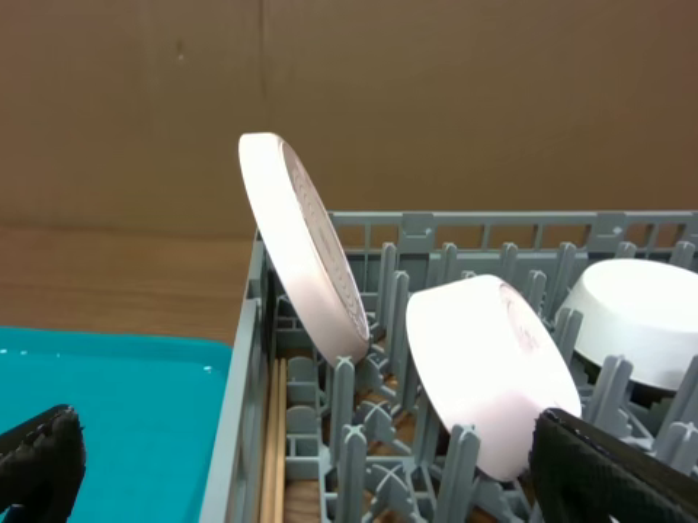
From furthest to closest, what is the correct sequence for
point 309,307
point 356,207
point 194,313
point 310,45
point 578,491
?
point 356,207 → point 310,45 → point 194,313 → point 309,307 → point 578,491

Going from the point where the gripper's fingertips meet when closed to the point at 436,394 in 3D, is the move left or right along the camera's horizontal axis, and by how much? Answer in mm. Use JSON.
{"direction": "right", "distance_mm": 53}

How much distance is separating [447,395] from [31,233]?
644 mm

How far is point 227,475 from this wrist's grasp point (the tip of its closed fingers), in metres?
0.103

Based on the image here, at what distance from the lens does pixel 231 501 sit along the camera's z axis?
0.179 metres

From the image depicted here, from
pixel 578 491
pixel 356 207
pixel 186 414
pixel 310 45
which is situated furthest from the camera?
pixel 356 207

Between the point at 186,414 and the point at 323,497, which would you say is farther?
the point at 186,414

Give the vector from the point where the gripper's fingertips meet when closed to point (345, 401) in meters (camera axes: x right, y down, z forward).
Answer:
(0.006, 0.047, 0.181)

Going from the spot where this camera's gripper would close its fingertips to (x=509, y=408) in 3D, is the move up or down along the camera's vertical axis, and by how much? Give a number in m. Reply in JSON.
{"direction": "down", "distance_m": 0.037}

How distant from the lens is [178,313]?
1.529 ft

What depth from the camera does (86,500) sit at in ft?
0.873

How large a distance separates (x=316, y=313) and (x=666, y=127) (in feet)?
1.658

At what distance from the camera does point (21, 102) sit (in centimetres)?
57.7

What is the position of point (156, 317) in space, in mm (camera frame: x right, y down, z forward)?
(-193, 56, 455)

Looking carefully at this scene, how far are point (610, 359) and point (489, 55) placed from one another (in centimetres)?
37.3

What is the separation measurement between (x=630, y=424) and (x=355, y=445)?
0.723ft

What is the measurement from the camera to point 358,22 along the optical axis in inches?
20.50

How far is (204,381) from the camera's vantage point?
0.370m

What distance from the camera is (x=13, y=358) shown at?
38.2 centimetres

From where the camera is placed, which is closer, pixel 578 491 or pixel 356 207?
pixel 578 491

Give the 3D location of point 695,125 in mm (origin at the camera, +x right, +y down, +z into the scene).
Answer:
(381, -151, 554)

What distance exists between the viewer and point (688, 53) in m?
0.523

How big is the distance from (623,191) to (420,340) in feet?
1.487

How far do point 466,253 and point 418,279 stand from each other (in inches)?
2.07

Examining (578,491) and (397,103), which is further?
(397,103)

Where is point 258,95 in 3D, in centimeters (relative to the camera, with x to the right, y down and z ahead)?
(-11.0, -20.1, 56.0)

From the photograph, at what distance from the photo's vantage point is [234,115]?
57.1 cm
